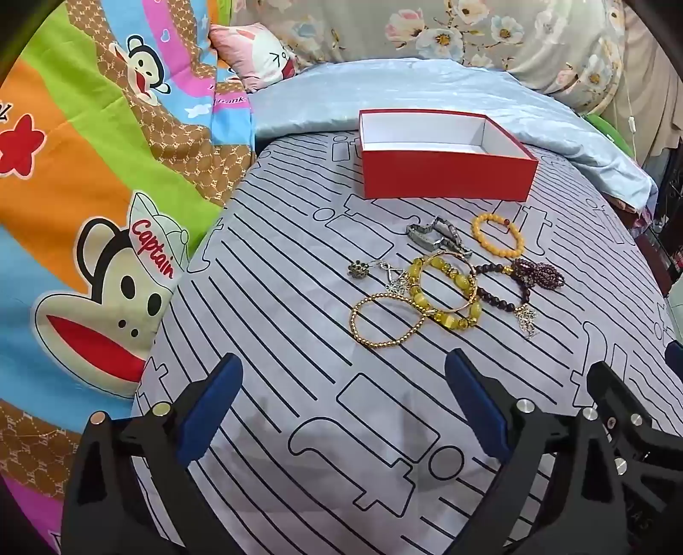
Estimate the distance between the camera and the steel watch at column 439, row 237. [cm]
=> ~26.0 centimetres
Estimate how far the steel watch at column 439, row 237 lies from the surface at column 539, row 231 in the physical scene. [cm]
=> ~14.0 centimetres
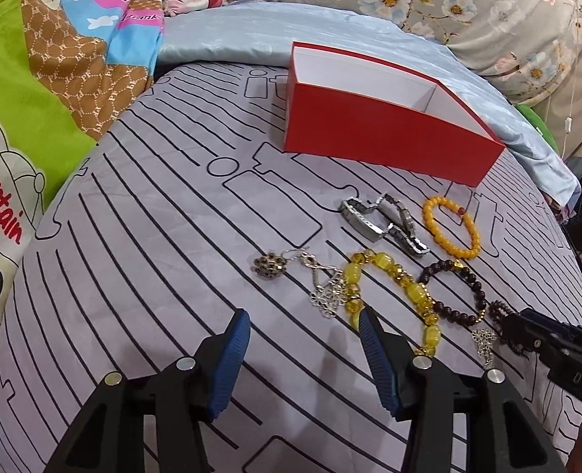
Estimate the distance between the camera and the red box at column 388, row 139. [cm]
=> ~20.5 centimetres
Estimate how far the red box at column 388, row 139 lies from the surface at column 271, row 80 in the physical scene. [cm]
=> ~21.1 centimetres
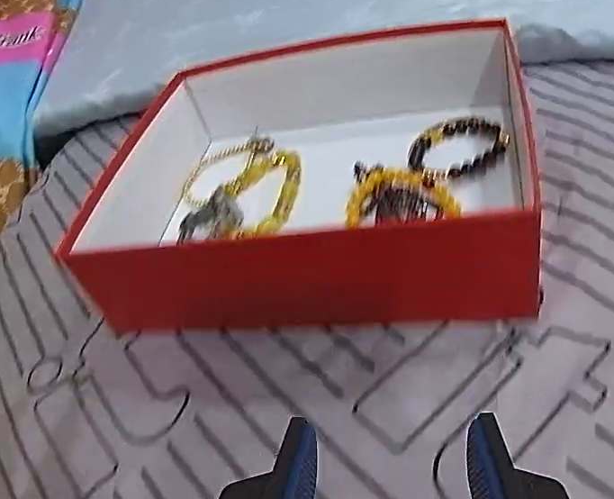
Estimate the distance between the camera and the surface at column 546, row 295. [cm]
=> ~23.7 centimetres
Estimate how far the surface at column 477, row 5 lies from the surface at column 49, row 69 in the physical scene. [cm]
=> ~46.3 centimetres
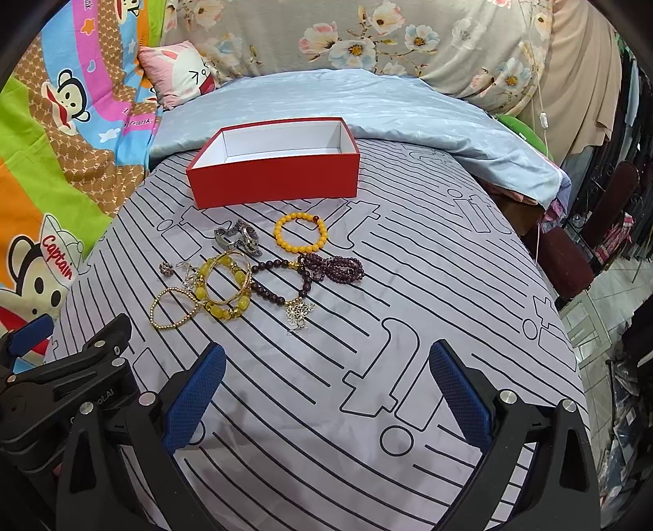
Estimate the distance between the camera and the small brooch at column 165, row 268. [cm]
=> ~24.4 centimetres
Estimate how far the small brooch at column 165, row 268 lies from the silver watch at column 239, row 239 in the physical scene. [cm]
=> ~9.4 centimetres
